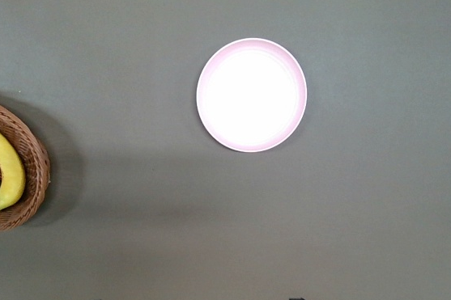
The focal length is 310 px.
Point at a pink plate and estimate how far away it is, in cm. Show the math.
Location: (252, 94)
Edges: (251, 38), (251, 152)
Size in the image = 152 − 38 = 114 px
Actual size ≈ 19.8 cm
Distance from the camera = focal length × actual size ÷ size in the image = 310 × 19.8 ÷ 114 = 53.8 cm
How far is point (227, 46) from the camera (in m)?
0.539
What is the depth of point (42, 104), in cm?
59.2
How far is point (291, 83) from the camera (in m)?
0.559
